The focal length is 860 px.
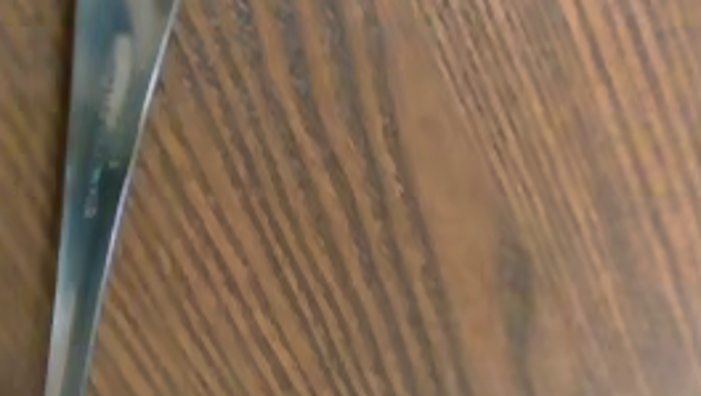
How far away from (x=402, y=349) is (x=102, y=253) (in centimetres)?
5.1

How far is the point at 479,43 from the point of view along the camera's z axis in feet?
0.43

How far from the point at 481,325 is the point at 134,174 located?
6.2 centimetres

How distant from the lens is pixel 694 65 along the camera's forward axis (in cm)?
13.7

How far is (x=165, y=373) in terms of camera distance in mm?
139

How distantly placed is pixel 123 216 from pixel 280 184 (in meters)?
0.03

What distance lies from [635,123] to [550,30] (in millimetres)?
20

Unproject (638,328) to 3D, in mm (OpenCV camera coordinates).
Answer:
(48, 22, 148)

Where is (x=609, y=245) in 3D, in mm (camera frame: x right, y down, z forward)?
(41, 8, 143)

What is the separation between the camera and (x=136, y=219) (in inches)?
5.16

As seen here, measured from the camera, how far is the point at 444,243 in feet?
0.46

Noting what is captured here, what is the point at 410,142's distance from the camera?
0.439 feet

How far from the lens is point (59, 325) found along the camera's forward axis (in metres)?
0.13

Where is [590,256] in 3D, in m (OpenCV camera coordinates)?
(0.038, 0.010, 0.143)

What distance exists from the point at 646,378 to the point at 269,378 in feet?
0.21

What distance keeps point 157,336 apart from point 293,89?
0.149 ft

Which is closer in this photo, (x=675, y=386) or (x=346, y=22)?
(x=346, y=22)

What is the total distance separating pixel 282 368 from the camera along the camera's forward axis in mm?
141

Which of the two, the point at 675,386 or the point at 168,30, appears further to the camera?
the point at 675,386

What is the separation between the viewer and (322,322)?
14.0 cm
